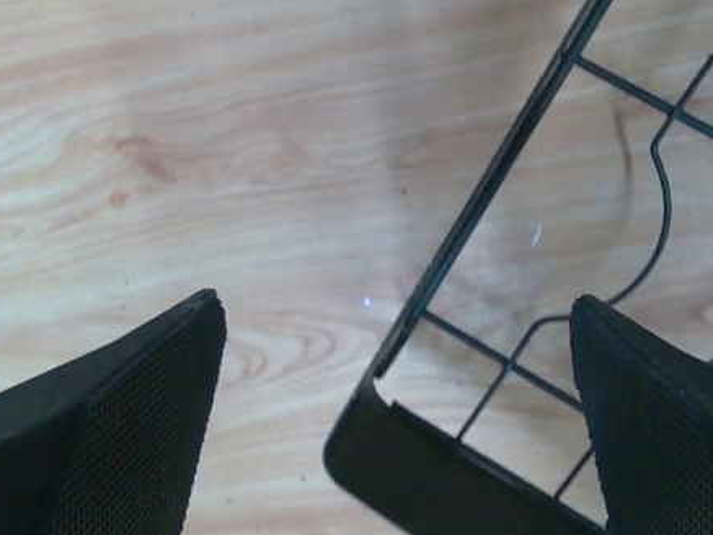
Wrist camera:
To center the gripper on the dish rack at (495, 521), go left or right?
Right
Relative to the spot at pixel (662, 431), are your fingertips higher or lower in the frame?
Higher
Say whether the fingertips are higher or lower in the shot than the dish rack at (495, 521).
Higher
